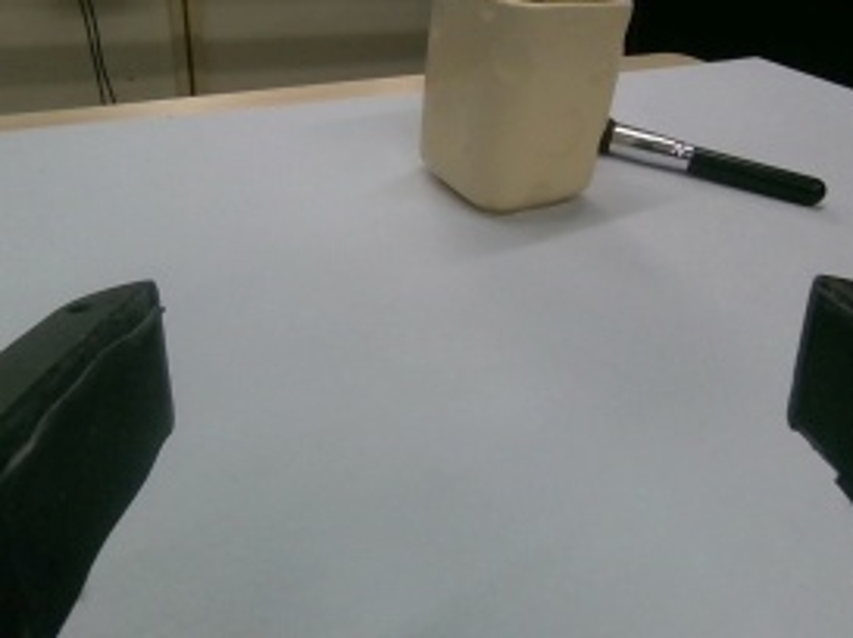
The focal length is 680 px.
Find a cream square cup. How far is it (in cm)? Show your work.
Position in the image: (526, 54)
Edges: (511, 209), (532, 1)
Apparent size = sqrt((532 - 511)^2 + (209 - 1)^2) = 209 px
Real size ≈ 10.4 cm
Distance = focal length * real size / apparent size = 680 * 10.4 / 209 = 33.8 cm
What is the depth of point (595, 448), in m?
0.226
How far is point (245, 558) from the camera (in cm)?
18.2
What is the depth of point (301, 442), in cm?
21.8
